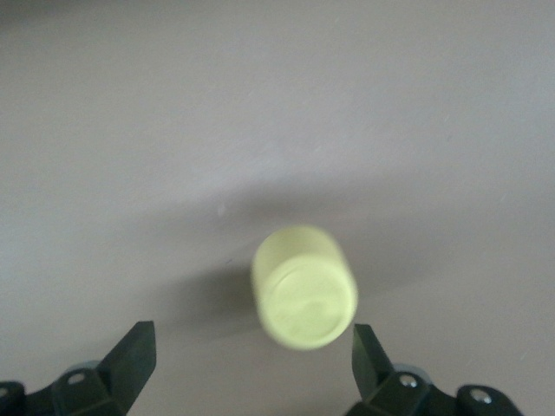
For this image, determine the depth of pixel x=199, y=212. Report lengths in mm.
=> Its depth is about 279 mm.
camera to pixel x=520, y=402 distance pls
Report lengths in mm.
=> 292 mm.
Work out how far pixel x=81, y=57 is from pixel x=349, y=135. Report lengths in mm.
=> Just about 228 mm.
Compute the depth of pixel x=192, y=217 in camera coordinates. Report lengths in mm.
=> 279 mm from the camera.
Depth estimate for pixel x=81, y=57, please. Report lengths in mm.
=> Roughly 270 mm from the viewpoint.
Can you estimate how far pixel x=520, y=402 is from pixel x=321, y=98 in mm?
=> I'd say 315 mm.
